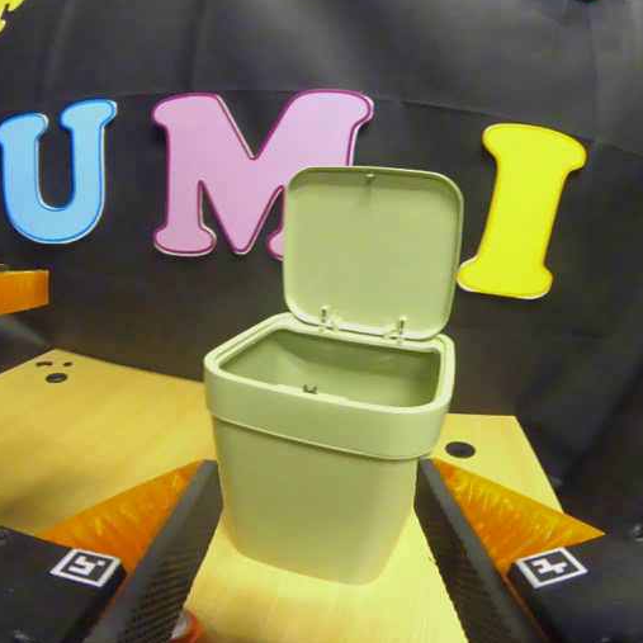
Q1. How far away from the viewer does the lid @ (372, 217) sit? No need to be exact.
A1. 17 inches

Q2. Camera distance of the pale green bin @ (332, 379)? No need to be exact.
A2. 20 inches

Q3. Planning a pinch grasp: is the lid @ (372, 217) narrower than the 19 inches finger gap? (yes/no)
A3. yes

